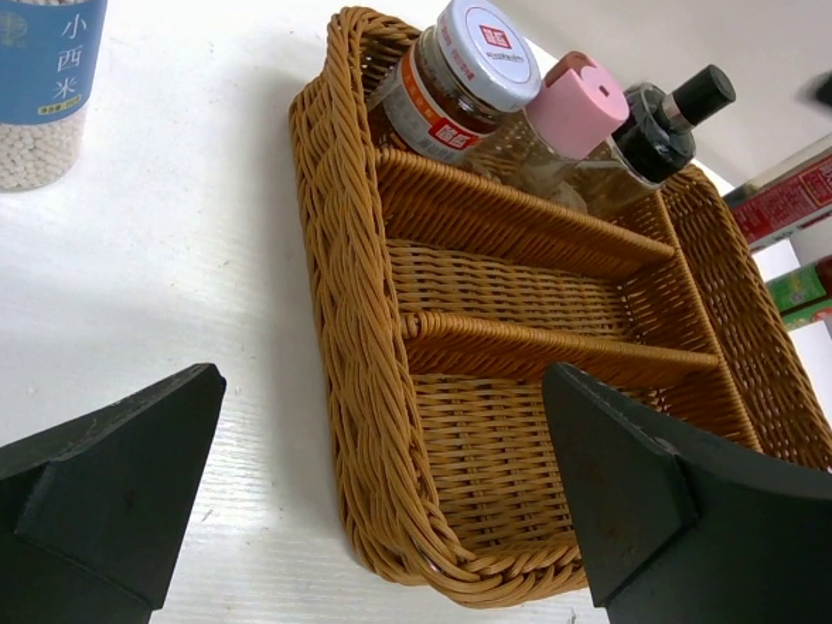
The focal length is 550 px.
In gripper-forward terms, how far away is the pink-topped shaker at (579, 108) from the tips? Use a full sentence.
Moving straight along its axis, the tool tip reaches the level of the pink-topped shaker at (579, 108) after 175 millimetres.
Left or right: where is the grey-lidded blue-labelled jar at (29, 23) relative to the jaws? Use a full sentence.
From the hand's current position, the grey-lidded blue-labelled jar at (29, 23) is to the left.
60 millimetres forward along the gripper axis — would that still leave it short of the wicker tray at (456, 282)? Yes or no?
Yes.
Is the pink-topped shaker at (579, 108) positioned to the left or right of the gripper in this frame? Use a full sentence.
In the photo, the pink-topped shaker at (579, 108) is found to the right of the gripper.
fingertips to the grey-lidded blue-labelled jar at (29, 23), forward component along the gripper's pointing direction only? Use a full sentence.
Measured along the approach axis, the fingertips are short of the grey-lidded blue-labelled jar at (29, 23) by 80 millimetres.
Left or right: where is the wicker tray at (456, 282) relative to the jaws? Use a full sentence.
To center on the wicker tray at (456, 282), the arm must translate right.
